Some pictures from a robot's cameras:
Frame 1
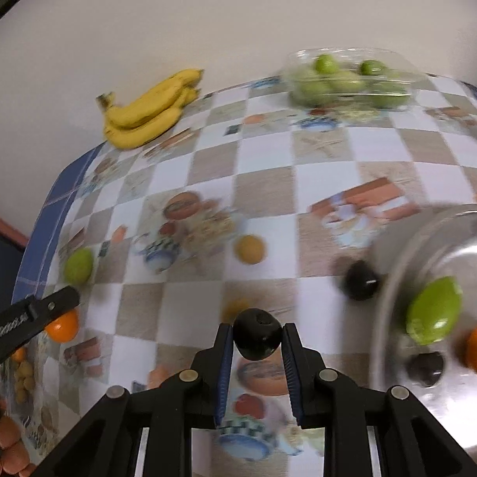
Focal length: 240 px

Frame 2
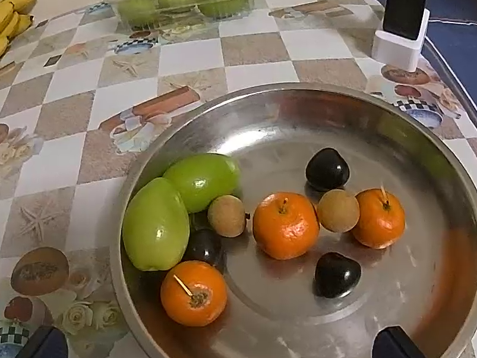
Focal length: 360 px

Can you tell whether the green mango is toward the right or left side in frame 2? Left
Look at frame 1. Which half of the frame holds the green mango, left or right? Right
